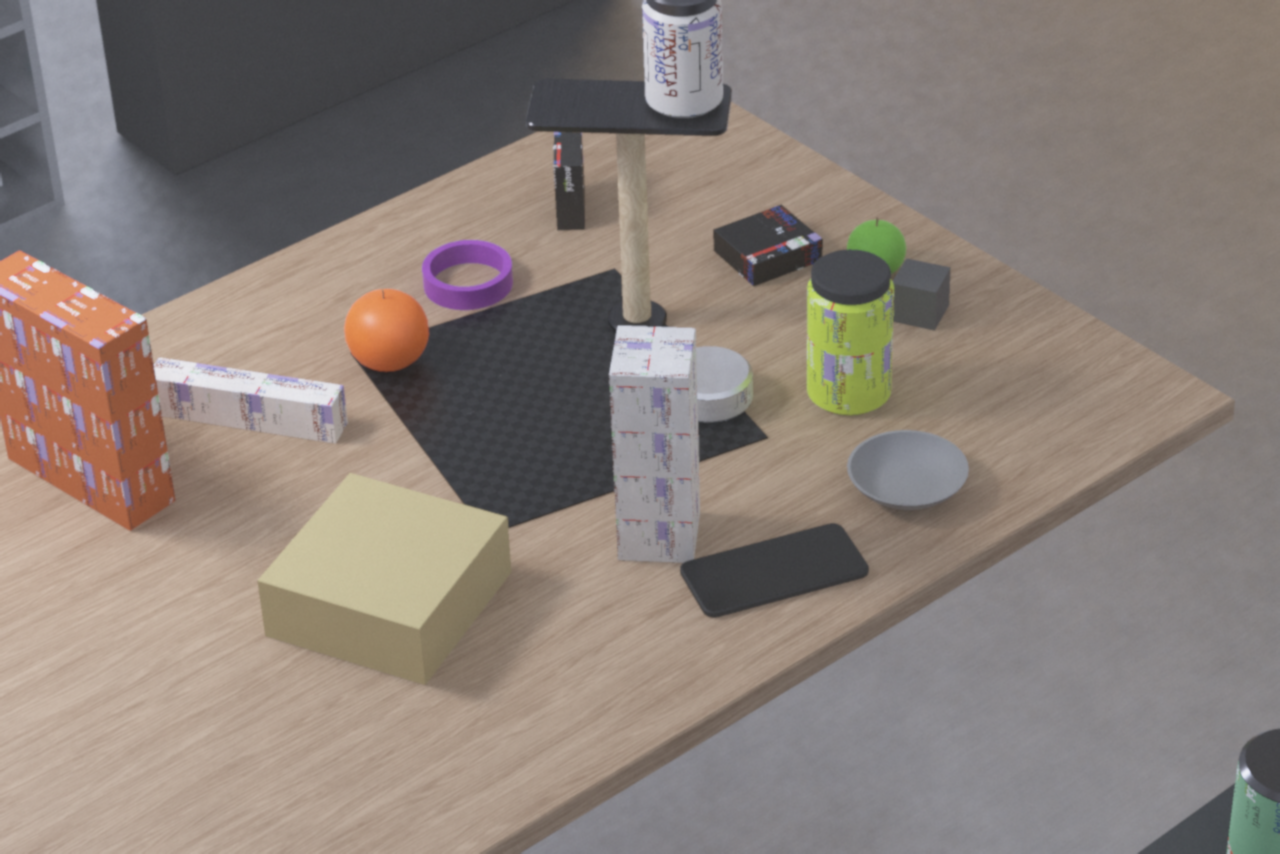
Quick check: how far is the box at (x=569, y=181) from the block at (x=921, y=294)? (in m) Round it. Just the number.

0.4

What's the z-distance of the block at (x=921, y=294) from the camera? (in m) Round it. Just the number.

3.0

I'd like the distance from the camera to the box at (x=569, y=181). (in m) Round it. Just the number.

3.2

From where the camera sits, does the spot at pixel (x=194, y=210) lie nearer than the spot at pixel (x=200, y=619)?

No.

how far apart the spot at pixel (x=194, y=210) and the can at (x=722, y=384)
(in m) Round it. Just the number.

1.7

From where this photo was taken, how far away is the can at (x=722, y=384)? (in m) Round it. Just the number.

2.9

